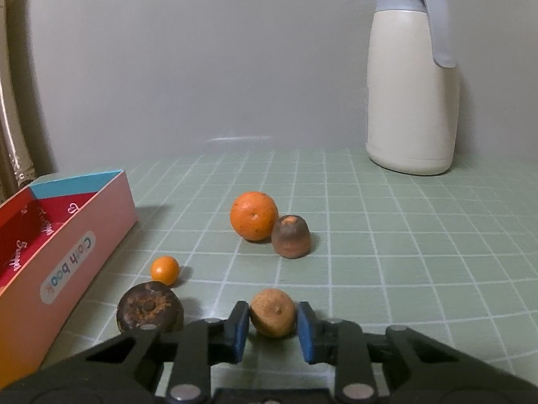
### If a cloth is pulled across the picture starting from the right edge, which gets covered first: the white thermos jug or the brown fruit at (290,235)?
the white thermos jug

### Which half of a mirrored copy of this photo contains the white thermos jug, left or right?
left

